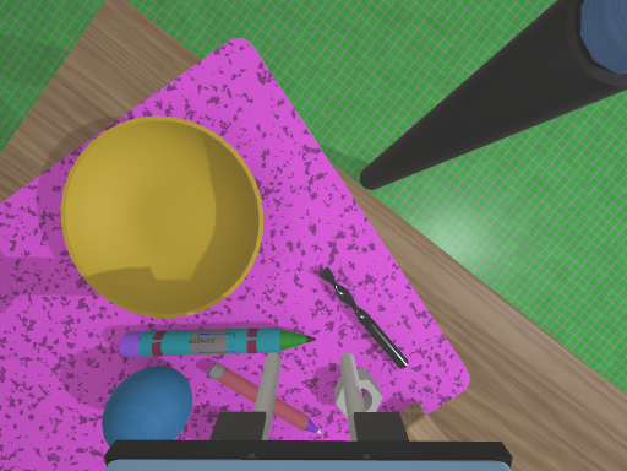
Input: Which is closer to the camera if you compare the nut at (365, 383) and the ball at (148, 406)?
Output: ball
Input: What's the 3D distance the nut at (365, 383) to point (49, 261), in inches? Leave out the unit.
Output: 10.6
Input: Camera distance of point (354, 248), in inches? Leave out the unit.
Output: 8.9
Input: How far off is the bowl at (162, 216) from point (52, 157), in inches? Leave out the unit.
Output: 3.9
